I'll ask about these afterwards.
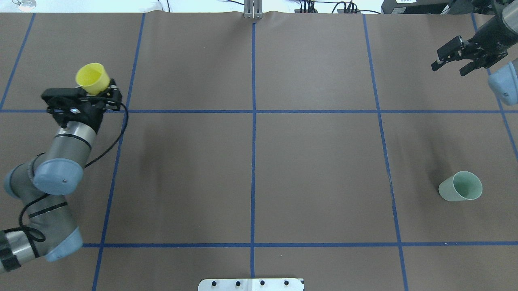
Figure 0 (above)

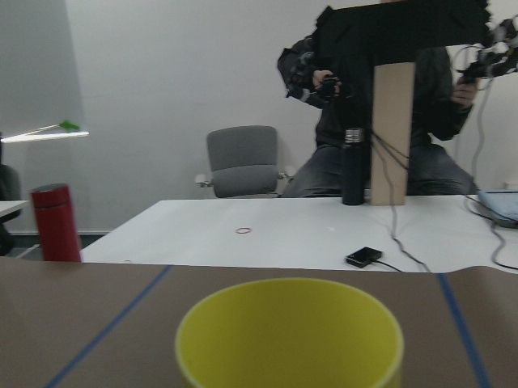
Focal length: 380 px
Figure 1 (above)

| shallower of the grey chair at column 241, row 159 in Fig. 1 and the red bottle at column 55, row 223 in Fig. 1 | The red bottle. |
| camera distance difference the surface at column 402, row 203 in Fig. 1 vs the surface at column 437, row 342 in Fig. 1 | 682 millimetres. |
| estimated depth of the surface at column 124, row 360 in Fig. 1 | 396 millimetres. |
